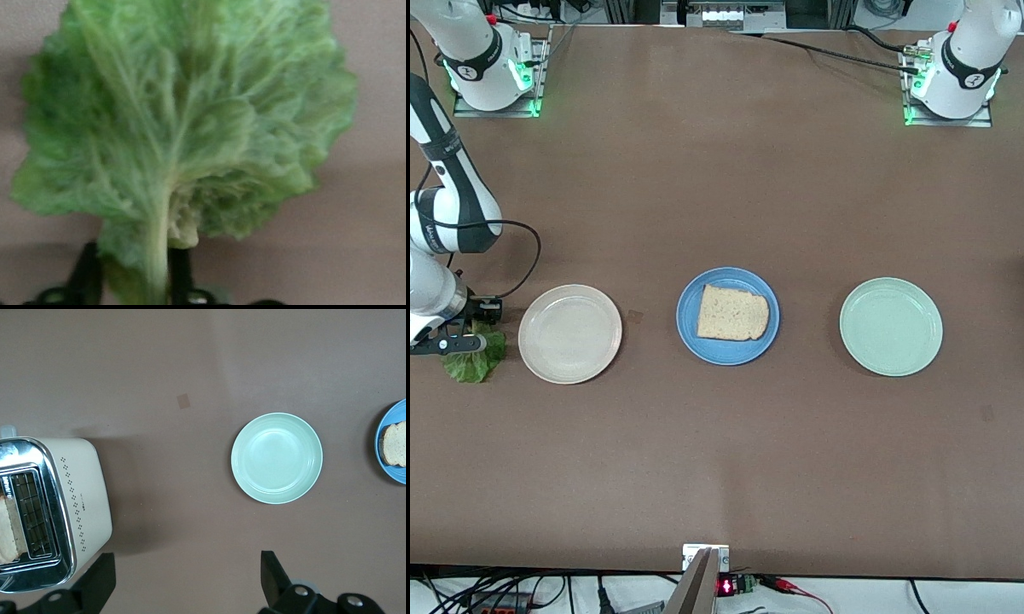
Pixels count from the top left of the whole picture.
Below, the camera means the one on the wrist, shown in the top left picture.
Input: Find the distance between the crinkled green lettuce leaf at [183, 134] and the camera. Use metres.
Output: 0.118
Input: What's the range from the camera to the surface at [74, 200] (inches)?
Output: 4.7
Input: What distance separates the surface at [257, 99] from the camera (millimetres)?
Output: 131
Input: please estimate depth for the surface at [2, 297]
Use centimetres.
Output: 15.7
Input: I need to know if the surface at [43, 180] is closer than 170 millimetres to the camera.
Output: yes
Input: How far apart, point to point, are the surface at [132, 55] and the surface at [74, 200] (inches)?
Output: 1.9
